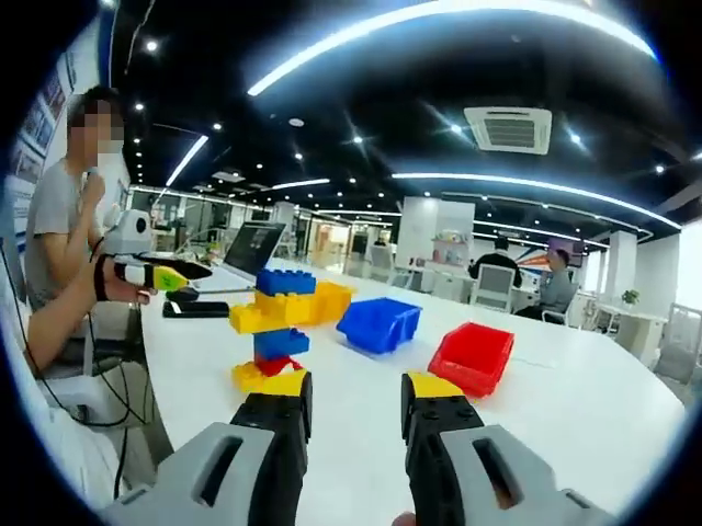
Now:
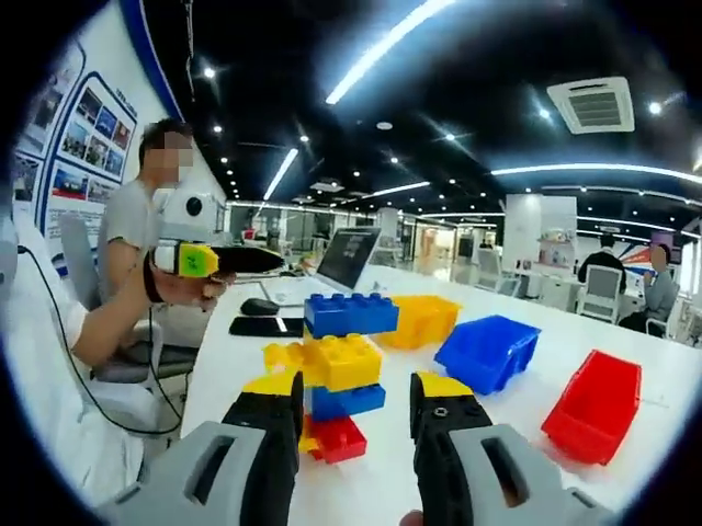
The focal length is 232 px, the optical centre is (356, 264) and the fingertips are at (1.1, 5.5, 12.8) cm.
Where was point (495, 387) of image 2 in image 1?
[387, 348]
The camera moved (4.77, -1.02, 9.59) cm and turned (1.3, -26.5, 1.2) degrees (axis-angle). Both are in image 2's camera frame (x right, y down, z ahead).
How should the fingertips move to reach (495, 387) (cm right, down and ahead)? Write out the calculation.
In image 1: (387, 348)
Lens distortion: too large to triangulate
Depth ≈ 25.8 cm
Right of the camera ≈ 20.3 cm
Down from the camera ≈ 18.0 cm
Offset = (right, down, depth) − fingertips = (20.3, 18.0, 25.8) − (1.1, 5.5, 12.8) = (19.2, 12.5, 13.0) cm
Between the fingers? no
